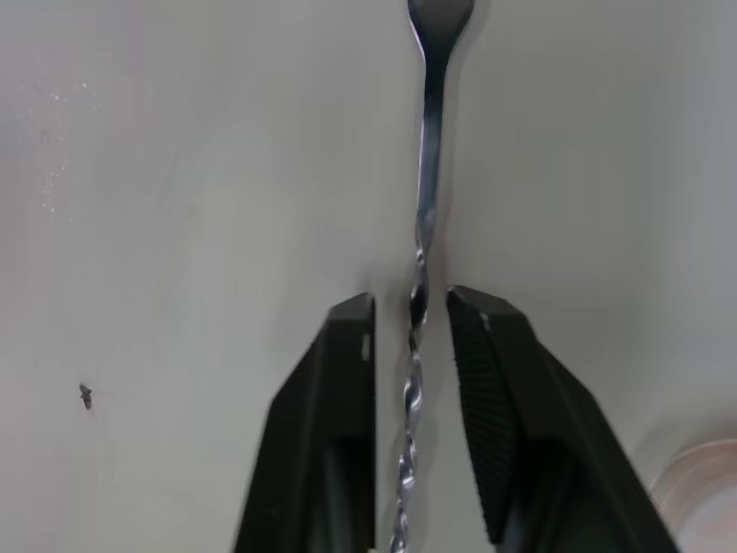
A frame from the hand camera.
the spot at pixel (311, 363) depth (from camera): 2.9 in.
distance from the spot at pixel (556, 104) to the round whitish cap at pixel (705, 491): 3.6 in.
the twisted stem at pixel (417, 289) distance from viewpoint: 4.1 in.
depth at the round whitish cap at pixel (705, 491): 4.0 in.
the spot at pixel (389, 136) z-depth: 4.0 in.
the spot at pixel (358, 176) distance from the twisted stem at pixel (417, 289): 1.1 in.
point-to-point distance the spot at pixel (311, 363)–the spot at pixel (267, 235): 1.7 in.
